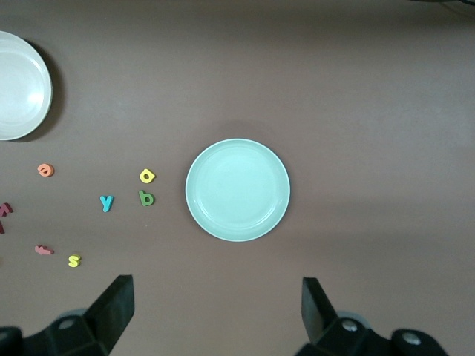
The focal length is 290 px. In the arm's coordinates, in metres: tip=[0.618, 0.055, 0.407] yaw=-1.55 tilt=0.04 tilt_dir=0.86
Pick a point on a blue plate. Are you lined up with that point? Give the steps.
Blue plate: at (238, 185)
Where the gripper would land: (238, 191)
Offset right in the picture: about 0.000 m
Offset up in the picture: about 0.013 m
Picture right, in the arm's axes = (cos(yaw), sin(yaw)) = (cos(-1.55), sin(-1.55)) = (0.021, -1.000)
Picture up, in the arm's axes = (-sin(yaw), cos(yaw)) = (1.000, 0.021)
Move = offset right * picture right + offset up * picture up = 0.000 * (0.021, -1.000) + 0.013 * (1.000, 0.021) = (0.013, 0.000) m
New position = tip + move = (0.618, 0.055) + (0.013, 0.000) = (0.631, 0.055) m
Distance to move = sqrt(0.013^2 + 0.000^2) = 0.013 m
Lined up (within 0.02 m)? 0.013 < 0.02, so yes
